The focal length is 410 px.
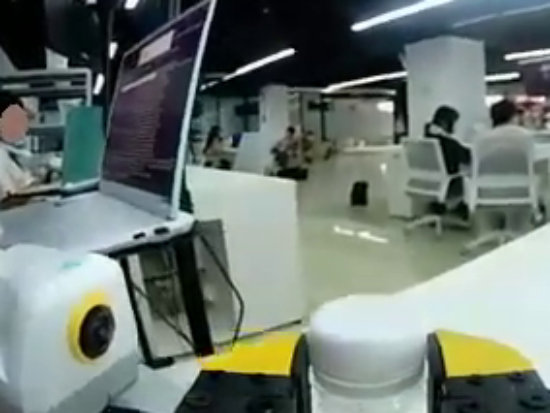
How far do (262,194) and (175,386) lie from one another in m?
1.661

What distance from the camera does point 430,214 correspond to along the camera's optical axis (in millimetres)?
3329

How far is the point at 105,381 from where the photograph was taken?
15.2 centimetres

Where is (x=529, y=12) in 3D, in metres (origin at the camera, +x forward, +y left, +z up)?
(3.761, -2.944, 2.271)

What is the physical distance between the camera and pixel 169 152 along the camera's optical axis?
43.1 centimetres

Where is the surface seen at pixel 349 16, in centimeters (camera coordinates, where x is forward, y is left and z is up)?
(458.3, -85.4, 231.8)

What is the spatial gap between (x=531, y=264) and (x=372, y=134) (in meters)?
4.524

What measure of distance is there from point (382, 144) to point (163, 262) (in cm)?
325.2

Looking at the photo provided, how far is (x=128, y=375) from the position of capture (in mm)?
171

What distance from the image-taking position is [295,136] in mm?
4989

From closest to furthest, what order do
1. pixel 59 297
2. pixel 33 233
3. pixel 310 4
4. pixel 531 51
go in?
pixel 59 297 < pixel 33 233 < pixel 531 51 < pixel 310 4

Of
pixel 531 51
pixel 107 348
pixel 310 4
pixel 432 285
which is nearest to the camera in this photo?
pixel 107 348

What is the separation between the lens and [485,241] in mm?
2724

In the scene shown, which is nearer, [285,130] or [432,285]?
[432,285]

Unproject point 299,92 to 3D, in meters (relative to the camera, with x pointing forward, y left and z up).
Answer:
(5.007, -0.285, 1.425)

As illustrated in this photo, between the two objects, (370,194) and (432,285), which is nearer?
(432,285)

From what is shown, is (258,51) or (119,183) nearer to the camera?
(119,183)

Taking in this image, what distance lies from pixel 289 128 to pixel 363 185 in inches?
46.52

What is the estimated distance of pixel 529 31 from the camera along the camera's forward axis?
3823mm

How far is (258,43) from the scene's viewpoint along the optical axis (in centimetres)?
492.4

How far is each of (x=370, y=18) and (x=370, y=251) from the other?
9.680ft

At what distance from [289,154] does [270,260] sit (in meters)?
3.289

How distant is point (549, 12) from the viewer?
11.849ft
